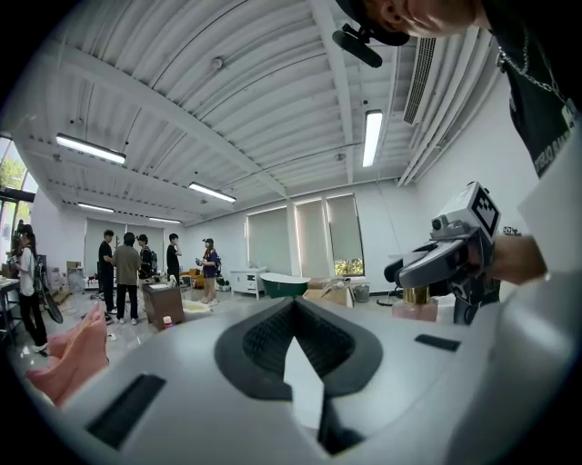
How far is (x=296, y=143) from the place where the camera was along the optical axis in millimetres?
1965

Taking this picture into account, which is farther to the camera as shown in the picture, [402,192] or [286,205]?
[286,205]

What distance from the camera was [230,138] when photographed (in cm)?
171.0

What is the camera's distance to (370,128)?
1.275 meters

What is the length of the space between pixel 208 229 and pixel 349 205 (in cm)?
521.4

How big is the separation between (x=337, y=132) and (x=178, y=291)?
3554mm

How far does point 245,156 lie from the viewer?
2.133 meters

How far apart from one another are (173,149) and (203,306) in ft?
9.687

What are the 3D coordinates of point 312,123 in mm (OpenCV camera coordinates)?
(293, -1512, 1570)

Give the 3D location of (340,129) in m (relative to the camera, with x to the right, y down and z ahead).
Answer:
(0.728, -1.528, 1.668)

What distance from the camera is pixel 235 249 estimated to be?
4587 mm

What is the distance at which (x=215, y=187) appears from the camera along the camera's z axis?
3122 mm

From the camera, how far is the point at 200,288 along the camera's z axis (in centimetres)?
449.0

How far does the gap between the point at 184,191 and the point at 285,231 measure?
297.4 centimetres

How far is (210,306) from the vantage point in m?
2.798

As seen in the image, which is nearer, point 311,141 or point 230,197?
point 311,141

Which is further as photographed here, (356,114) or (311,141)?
(311,141)
